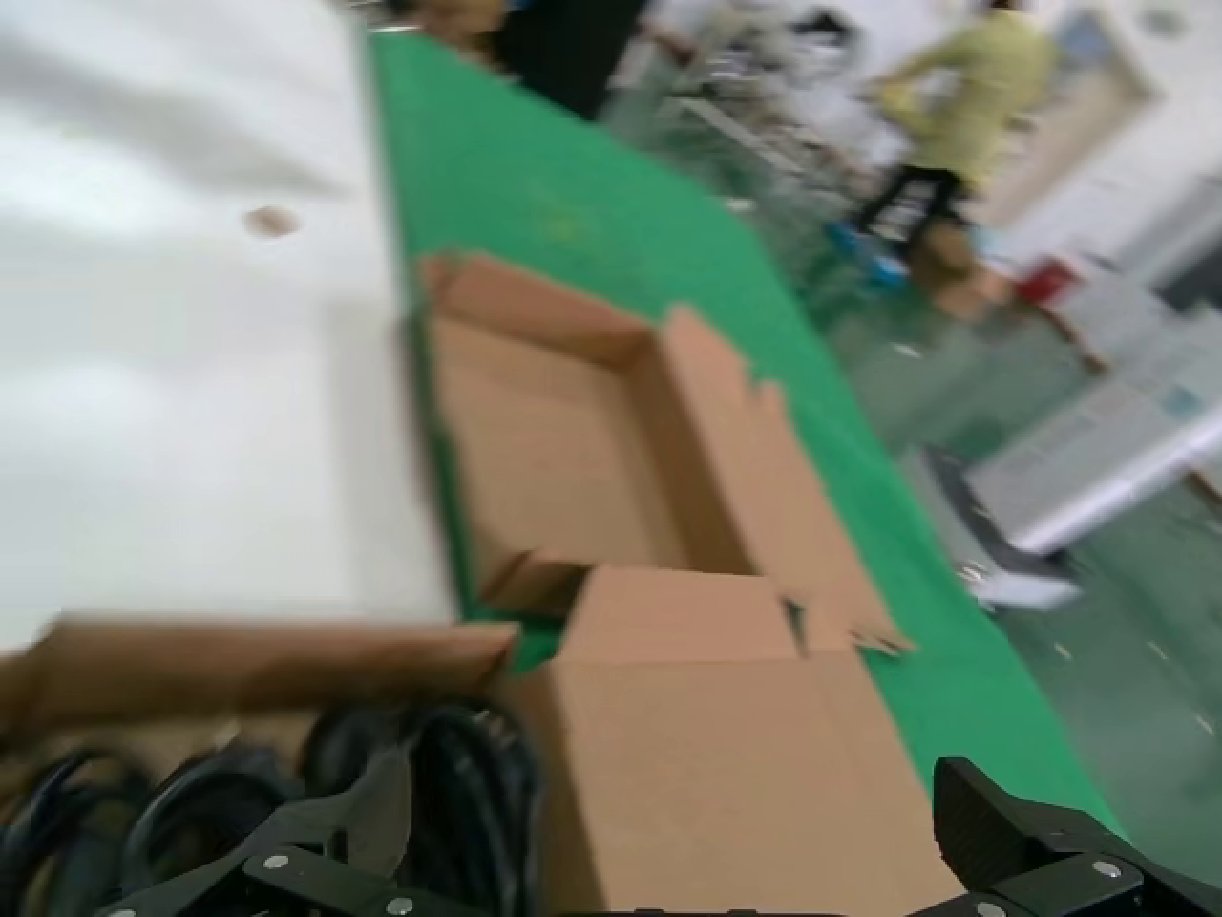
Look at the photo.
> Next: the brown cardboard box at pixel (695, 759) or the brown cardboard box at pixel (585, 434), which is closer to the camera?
the brown cardboard box at pixel (695, 759)
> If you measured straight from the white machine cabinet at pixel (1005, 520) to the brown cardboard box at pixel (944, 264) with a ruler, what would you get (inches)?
Close to 138.2 inches.
